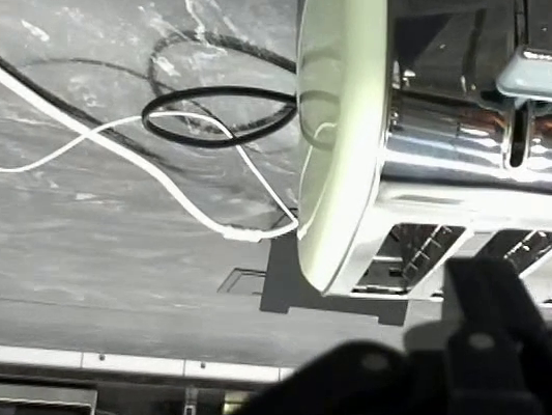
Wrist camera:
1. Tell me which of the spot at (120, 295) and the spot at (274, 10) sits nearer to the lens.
The spot at (274, 10)
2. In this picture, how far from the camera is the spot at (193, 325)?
1362 mm
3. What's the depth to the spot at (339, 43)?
338 mm
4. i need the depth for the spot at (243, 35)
515 mm
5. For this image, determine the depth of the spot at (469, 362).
119 mm
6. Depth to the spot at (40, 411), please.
3220 mm
